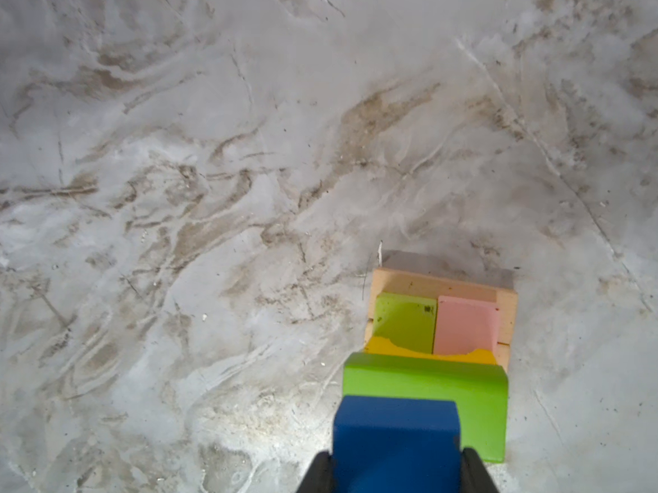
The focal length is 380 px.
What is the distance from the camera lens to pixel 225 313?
0.24 m

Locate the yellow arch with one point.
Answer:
(390, 348)

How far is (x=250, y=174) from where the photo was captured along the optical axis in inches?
9.07

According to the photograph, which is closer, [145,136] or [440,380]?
[440,380]

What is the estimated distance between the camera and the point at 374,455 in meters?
0.09

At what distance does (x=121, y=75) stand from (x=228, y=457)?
0.22 meters

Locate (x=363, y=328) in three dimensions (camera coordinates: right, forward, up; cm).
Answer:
(2.1, 21.2, -4.3)

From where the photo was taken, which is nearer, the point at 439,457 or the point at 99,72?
the point at 439,457

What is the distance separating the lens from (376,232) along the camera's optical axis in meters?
0.21

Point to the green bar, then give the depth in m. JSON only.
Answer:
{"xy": [477, 405], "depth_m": 0.125}

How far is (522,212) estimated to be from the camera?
185 millimetres

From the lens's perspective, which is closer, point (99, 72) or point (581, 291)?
point (581, 291)

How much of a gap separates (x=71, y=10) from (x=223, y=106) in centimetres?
11.2

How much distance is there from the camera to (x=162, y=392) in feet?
0.82

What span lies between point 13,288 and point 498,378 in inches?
11.80

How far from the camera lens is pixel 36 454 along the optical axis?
278 millimetres

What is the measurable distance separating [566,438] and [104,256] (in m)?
0.28

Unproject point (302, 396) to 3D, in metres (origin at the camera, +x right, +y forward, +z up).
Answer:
(-0.013, 0.224, -0.082)

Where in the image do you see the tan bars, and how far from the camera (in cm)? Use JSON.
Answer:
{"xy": [425, 280], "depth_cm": 19.1}

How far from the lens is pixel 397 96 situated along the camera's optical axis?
204 mm
